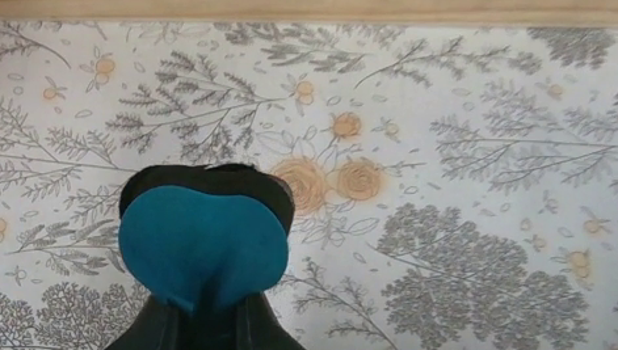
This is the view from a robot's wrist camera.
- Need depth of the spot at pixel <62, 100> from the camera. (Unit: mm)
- 365 millimeters
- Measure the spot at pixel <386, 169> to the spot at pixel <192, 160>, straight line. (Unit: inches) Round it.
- 5 inches
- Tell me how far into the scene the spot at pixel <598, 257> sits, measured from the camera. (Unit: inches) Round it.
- 15 inches
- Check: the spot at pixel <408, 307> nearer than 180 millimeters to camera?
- no
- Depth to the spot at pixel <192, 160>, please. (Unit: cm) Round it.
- 36 centimeters
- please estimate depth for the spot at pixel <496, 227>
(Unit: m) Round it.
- 0.37 meters
